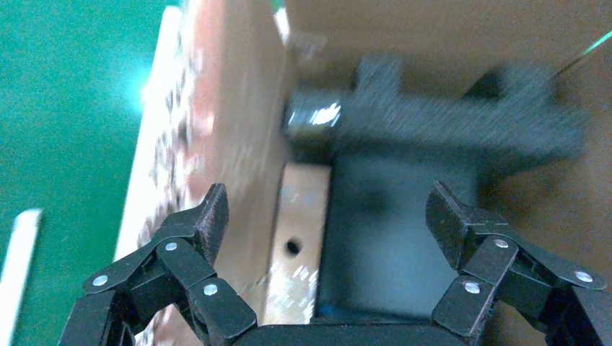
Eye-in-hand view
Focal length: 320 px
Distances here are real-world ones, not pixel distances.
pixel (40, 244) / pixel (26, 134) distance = 126 mm
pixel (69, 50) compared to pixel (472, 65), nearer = Pixel (472, 65)
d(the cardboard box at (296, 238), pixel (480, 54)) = 242 mm
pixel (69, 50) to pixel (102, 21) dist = 50 mm
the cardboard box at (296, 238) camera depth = 323 mm
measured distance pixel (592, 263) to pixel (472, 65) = 193 mm
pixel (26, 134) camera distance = 356 mm
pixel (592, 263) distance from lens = 248 mm
